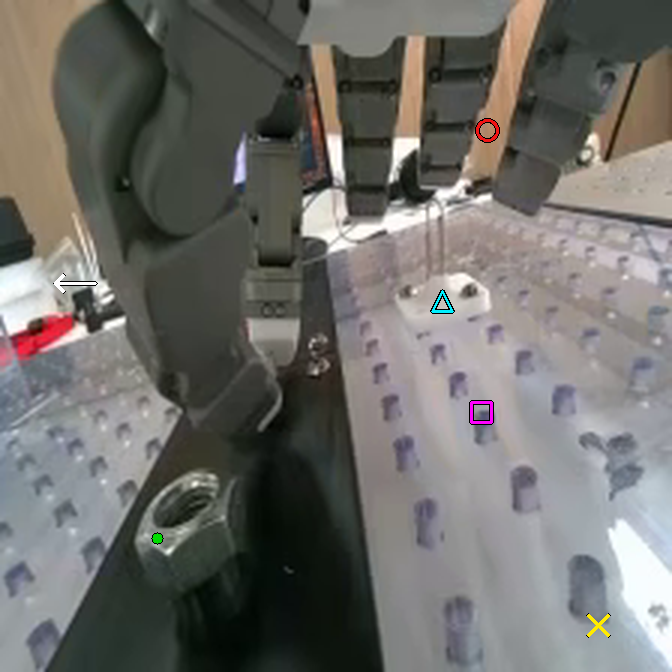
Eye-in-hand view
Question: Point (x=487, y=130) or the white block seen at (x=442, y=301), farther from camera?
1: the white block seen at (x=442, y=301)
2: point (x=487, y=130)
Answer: 2: point (x=487, y=130)

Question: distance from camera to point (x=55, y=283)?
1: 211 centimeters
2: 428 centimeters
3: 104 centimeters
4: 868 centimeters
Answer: 3: 104 centimeters

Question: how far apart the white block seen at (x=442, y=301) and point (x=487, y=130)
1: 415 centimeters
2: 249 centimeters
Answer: 2: 249 centimeters

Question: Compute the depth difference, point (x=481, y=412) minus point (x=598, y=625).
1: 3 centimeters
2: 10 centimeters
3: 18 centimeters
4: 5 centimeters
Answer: 4: 5 centimeters

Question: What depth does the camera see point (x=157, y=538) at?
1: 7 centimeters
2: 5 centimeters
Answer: 1: 7 centimeters

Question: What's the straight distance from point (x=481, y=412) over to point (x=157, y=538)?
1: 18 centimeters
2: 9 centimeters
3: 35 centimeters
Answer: 2: 9 centimeters

